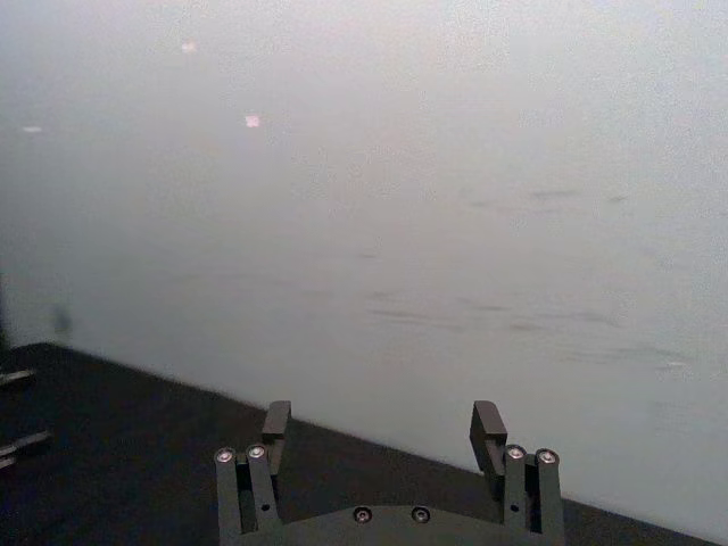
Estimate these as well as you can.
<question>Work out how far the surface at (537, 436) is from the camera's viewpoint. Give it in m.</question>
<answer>Looks like 0.43 m.</answer>
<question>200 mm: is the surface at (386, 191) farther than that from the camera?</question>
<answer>yes</answer>
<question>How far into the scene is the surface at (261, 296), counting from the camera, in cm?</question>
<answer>Somewhere near 54 cm.</answer>
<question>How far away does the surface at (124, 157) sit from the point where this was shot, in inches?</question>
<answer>23 in.</answer>
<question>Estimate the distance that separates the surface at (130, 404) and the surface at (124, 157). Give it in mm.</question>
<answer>Close to 332 mm.</answer>
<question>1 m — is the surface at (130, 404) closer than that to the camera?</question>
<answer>yes</answer>
